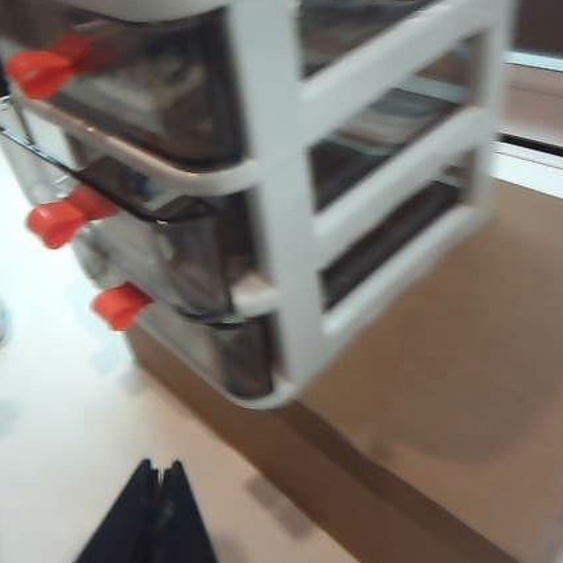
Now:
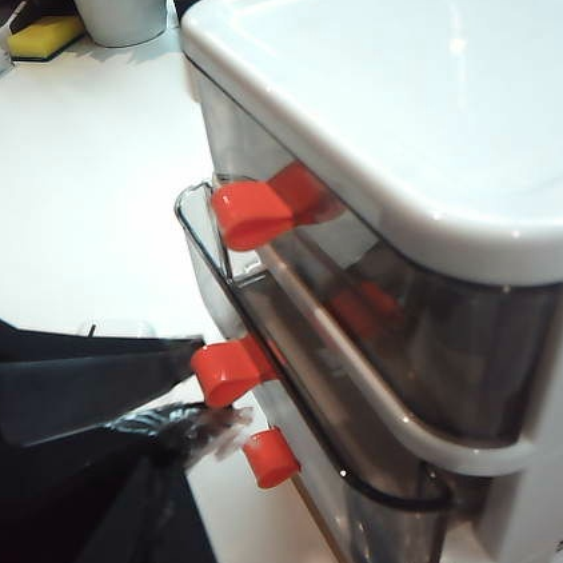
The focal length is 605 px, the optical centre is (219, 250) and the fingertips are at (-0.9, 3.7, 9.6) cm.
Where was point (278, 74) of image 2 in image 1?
out of view
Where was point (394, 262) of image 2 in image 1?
[133, 42]
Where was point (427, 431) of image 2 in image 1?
[192, 172]
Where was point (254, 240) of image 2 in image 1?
[47, 89]
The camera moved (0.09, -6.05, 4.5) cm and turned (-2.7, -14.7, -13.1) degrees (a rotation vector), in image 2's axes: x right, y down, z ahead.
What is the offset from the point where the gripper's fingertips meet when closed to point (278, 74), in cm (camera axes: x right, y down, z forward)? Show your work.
Match in image 1: out of view, so can't triangulate
Depth by eye ≈ 13.3 cm
Right of the camera = (x − centre x) × depth / focal length = (278 − 219) × 13.3 / 605 = 1.3 cm
Down from the camera = (y − centre y) × depth / focal length = (74 − 250) × 13.3 / 605 = -3.9 cm
From the fingertips = (right, down, depth) − fingertips = (1.3, -3.9, 13.3) − (-0.9, 3.7, 9.6) = (2.2, -7.6, 3.7) cm
If I closed now, would that point be between the fingertips? no
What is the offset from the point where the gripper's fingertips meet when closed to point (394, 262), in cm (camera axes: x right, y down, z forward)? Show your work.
Match in image 1: (133, 42)
Lens distortion: small
With the camera's turn undone = (133, 42) rotated by (2.7, 14.7, 13.1) degrees = (342, 12)
Shift in y = 12 − 262 = -250 px
Pixels from centre = 12 − 250 = -238 px
Depth = (focal length × move down − pixels from centre × move ahead) / shift = (605 × (-6.05) − (-238) × 4.5) / (-250) = (-3660.25 − (-1071)) / (-250) = -2589.25 / (-250) = 10.4 cm
Right of the camera = (x − centre x) × depth / focal length = (394 − 219) × 10.4 / 605 = 3.0 cm
Down from the camera = (y − centre y) × depth / focal length = (262 − 250) × 10.4 / 605 = 0.2 cm
From the fingertips = (right, down, depth) − fingertips = (3.0, 0.2, 10.4) − (-0.9, 3.7, 9.6) = (3.9, -3.5, 0.8) cm
If I closed now, would that point be between the fingertips? no
